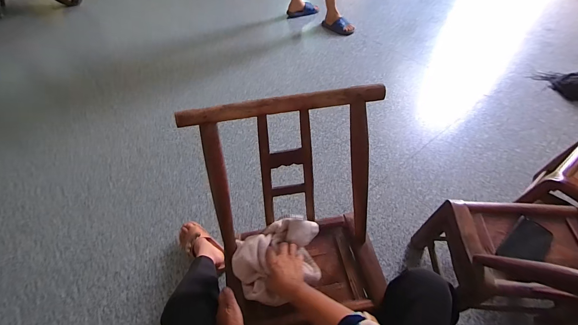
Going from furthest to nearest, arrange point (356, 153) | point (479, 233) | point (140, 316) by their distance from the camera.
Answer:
1. point (140, 316)
2. point (479, 233)
3. point (356, 153)

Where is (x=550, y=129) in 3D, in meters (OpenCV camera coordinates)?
(1.274, -0.160, 1.382)

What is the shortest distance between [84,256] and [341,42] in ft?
6.01

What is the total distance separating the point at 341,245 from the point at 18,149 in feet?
5.64

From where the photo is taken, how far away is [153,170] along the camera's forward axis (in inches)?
50.95

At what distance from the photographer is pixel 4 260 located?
1047 mm

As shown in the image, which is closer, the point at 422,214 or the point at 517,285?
the point at 517,285

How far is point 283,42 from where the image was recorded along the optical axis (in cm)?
196.9

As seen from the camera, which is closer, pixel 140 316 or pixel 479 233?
pixel 479 233

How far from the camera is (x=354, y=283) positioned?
0.66 m

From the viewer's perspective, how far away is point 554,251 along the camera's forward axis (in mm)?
726

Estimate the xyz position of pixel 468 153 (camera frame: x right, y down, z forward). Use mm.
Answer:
(818, -42, 1285)

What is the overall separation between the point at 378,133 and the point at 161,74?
139.7 cm

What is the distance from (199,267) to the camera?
798 mm

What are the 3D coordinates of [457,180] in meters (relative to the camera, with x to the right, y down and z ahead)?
(0.720, 0.078, 1.200)

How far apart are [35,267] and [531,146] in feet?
7.11

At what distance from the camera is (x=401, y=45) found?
5.980 ft

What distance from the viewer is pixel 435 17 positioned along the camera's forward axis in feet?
6.79

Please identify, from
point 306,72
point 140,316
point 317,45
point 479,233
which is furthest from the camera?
point 317,45

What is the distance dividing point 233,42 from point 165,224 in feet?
4.79

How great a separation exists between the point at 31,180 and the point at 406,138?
1803 millimetres

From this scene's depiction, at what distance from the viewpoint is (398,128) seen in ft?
4.53

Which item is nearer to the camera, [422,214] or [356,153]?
[356,153]
